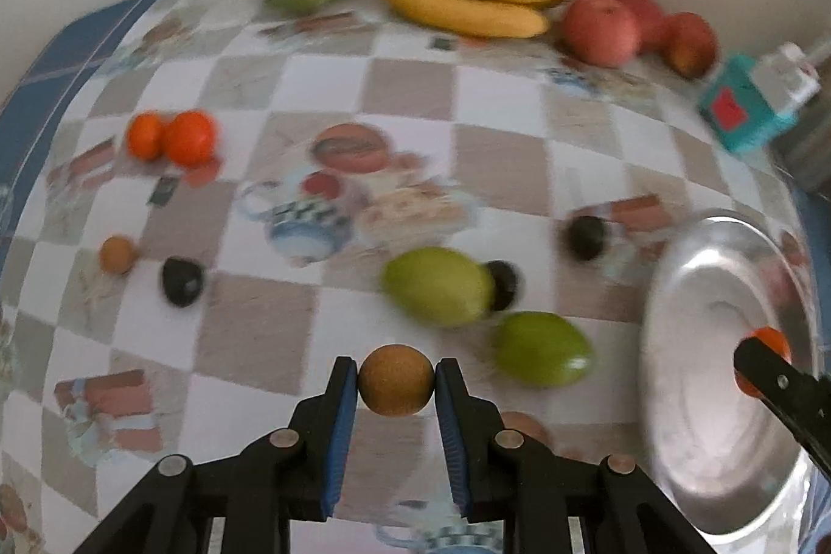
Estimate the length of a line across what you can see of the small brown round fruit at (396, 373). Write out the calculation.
True size ≈ 2.4 cm
Endpoints: (396, 344), (396, 416)
Apparent size = 416 − 344 = 72 px
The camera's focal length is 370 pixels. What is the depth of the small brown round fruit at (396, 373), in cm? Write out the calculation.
Distance = focal length × true size / apparent size = 370 × 2.4 / 72 = 12.3 cm
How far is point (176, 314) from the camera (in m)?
0.194
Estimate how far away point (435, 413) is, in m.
0.180
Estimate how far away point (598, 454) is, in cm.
17.0
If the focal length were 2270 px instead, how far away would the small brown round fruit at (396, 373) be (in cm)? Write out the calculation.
Distance = focal length × true size / apparent size = 2270 × 2.4 / 72 = 75.7 cm
